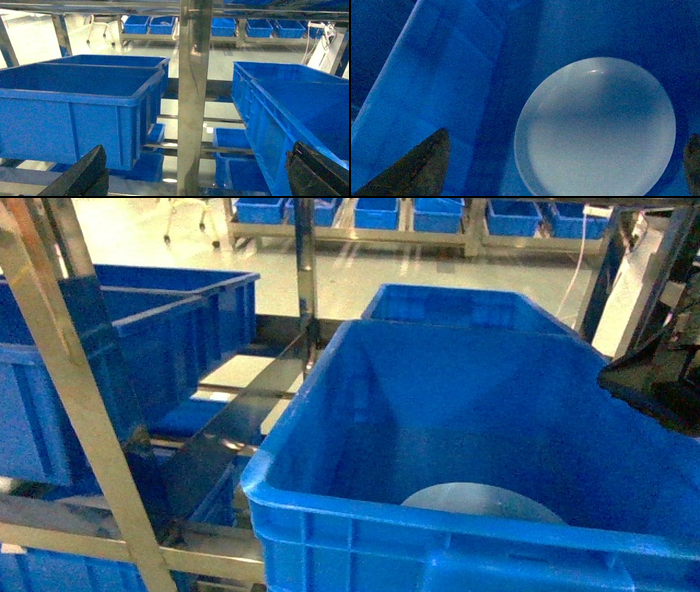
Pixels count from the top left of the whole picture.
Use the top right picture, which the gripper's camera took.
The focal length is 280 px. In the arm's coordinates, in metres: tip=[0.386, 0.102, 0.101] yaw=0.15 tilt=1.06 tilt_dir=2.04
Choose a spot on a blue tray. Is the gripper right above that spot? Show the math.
Blue tray: at (613, 21)
Where the gripper would land: (656, 183)
Offset right in the picture ~ -0.034 m
Offset up in the picture ~ 0.230 m
Picture right, in the arm's axes = (cos(yaw), sin(yaw)) = (cos(0.15), sin(0.15)) = (0.989, 0.149)
Picture up, in the arm's axes = (-sin(yaw), cos(yaw)) = (-0.149, 0.989)
Move = offset right * picture right + offset up * picture up = -0.034 * (0.989, 0.149) + 0.230 * (-0.149, 0.989) = (-0.068, 0.222) m
New position = tip + move = (0.386, 0.102) + (-0.068, 0.222) = (0.318, 0.324) m
Length of the move = sqrt((-0.068)**2 + 0.222**2) = 0.232 m
Lined up (within 0.02 m)? 0.232 >= 0.02, so no
